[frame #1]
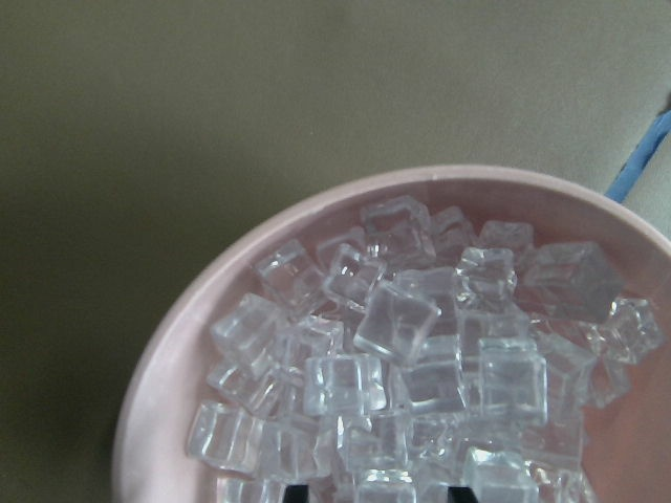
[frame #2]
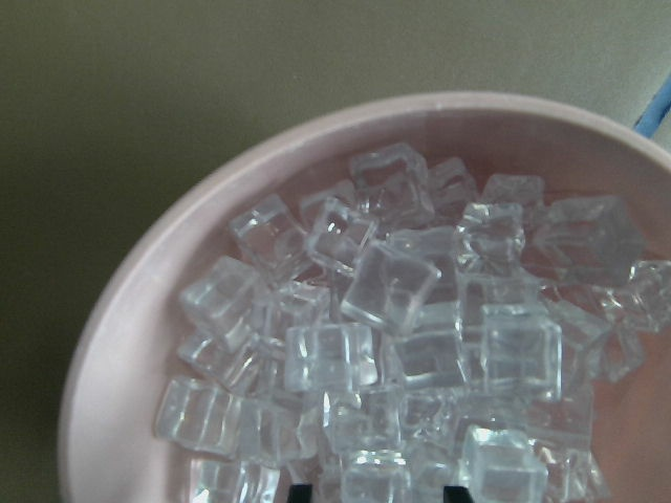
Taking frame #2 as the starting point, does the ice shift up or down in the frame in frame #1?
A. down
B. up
A
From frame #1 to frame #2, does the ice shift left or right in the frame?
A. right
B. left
B
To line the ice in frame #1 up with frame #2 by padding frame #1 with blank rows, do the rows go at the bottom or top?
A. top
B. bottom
B
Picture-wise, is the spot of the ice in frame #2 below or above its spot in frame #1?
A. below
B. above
B
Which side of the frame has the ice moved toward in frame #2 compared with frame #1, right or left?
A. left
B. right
A
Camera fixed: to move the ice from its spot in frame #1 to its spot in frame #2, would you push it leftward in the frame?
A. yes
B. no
A
